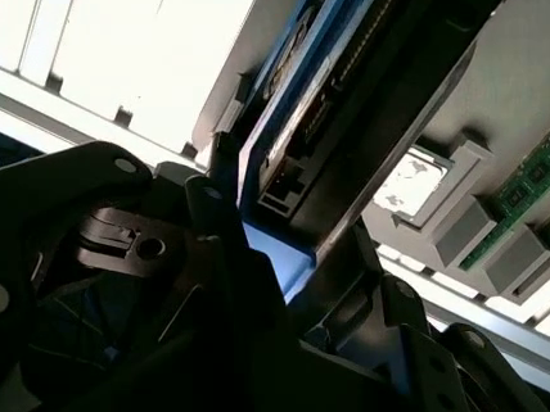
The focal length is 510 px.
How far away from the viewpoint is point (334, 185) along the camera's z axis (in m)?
0.112

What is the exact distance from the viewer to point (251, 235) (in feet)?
0.373

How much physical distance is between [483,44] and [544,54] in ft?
0.091

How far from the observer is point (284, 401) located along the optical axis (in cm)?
6.7

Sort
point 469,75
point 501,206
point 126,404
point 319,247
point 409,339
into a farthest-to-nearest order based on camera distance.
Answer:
point 501,206
point 469,75
point 319,247
point 409,339
point 126,404

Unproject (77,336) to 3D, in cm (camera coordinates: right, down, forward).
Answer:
(-60.2, 40.0, 148.8)

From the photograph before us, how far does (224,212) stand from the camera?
11.0 cm

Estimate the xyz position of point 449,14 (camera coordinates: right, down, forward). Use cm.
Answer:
(3.2, -3.5, 9.8)

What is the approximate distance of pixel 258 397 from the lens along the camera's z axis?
0.214ft

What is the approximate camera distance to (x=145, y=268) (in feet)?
0.360

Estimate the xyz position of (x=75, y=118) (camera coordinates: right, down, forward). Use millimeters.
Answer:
(-107, -47, 266)

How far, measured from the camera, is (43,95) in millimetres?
260

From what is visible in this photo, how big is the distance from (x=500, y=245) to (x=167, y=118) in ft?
0.597

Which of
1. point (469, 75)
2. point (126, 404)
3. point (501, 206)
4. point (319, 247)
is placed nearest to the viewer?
point (126, 404)

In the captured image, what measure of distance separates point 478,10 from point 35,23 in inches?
8.62

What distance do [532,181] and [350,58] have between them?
0.186 meters

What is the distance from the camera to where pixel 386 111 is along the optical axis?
0.346 feet

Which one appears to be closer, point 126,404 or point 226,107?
point 126,404

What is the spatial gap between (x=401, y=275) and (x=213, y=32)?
17.8 cm

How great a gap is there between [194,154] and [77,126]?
0.065m

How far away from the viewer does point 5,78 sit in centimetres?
25.5

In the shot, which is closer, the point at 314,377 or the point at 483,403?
the point at 314,377

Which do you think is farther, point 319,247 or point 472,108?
point 472,108
